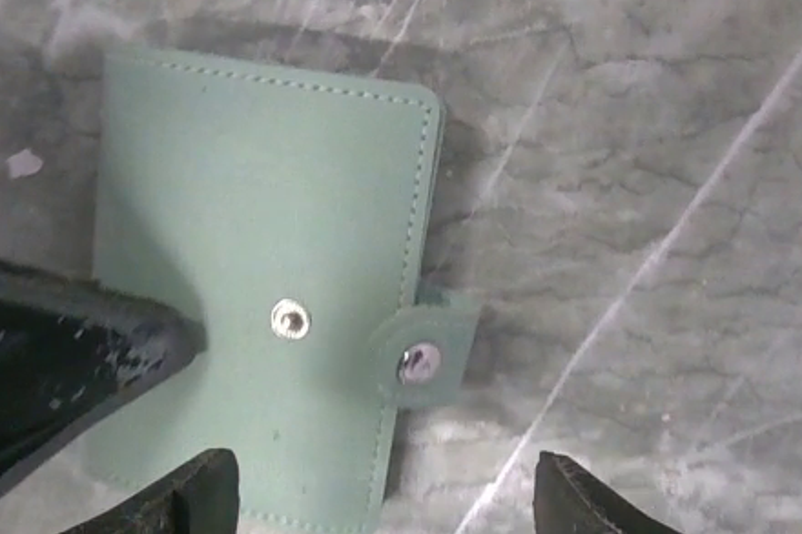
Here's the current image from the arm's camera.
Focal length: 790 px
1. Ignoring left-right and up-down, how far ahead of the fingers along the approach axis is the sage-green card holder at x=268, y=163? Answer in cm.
about 6.0 centimeters
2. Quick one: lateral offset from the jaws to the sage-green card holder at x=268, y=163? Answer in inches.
1.0 inches left
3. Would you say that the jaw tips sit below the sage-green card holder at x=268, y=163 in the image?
yes
